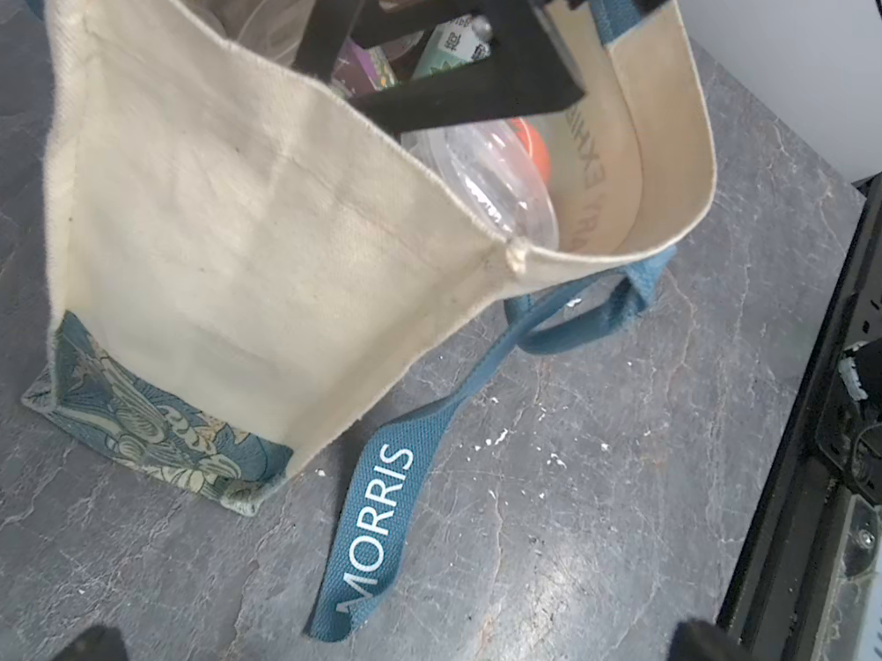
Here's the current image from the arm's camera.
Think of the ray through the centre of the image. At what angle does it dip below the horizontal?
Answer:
56 degrees
